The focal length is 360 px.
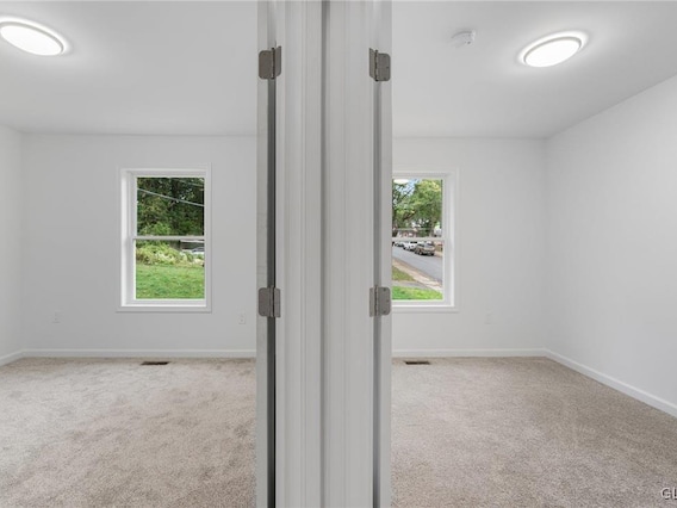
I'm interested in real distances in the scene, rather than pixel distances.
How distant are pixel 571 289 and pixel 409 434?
255 cm

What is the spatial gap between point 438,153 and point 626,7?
2.25 meters

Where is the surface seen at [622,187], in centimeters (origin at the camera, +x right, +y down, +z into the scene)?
(243, -57, 321)

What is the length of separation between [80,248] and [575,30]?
4757 mm

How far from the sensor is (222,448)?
2.13 meters

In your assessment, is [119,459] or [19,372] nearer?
[119,459]

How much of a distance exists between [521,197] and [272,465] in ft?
13.3

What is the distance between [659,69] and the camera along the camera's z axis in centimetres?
266

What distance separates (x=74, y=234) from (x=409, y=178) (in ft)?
12.7

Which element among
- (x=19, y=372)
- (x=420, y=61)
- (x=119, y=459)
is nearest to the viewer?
(x=119, y=459)

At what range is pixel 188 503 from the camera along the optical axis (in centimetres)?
166

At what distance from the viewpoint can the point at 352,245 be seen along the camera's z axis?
108 cm

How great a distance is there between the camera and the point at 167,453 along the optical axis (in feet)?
6.76

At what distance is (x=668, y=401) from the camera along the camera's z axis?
2.82m

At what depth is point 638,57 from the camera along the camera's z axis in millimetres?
2488

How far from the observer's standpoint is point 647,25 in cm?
213

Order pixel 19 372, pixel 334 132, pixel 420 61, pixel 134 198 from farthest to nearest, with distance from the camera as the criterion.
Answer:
pixel 134 198
pixel 19 372
pixel 420 61
pixel 334 132

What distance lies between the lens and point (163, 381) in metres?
3.23

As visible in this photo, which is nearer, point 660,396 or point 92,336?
point 660,396

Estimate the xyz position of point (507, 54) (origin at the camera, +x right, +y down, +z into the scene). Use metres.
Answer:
(1.10, -1.31, 2.43)

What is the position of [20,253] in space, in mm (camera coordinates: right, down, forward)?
(-3514, -7, 3827)

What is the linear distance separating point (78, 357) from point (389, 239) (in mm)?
4227
